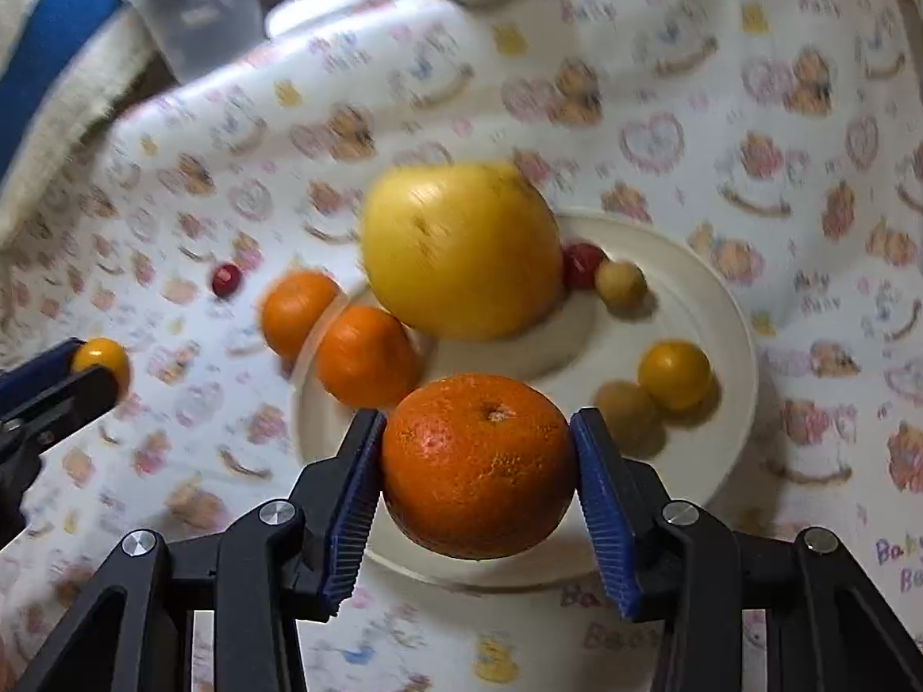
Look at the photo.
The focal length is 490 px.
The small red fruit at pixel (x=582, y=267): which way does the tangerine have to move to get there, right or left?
right
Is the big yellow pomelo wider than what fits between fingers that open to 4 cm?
yes
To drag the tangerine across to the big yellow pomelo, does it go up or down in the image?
up
